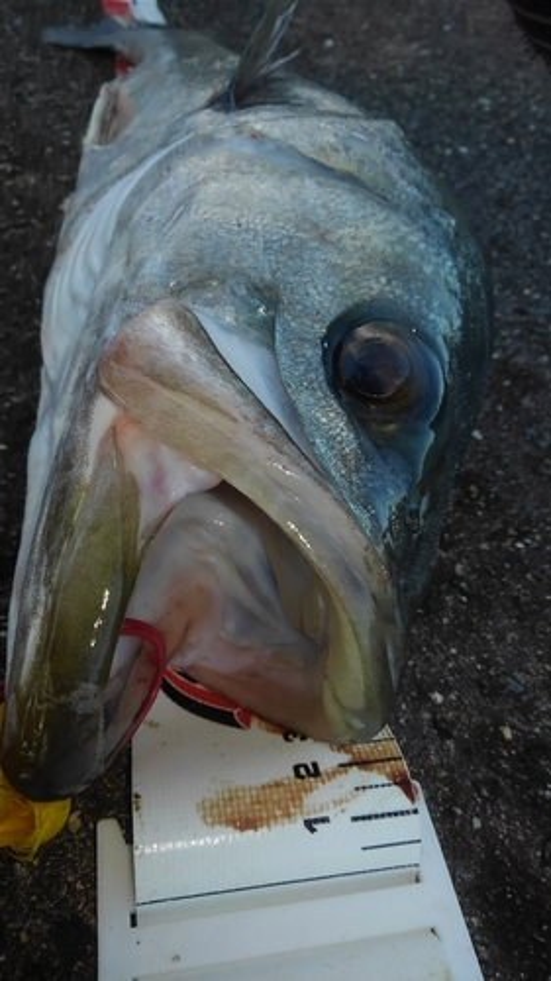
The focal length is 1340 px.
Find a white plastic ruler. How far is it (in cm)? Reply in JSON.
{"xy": [261, 807], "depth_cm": 23.0}
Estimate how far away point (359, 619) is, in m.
0.19
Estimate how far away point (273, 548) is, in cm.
22.0
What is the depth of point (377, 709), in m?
0.20
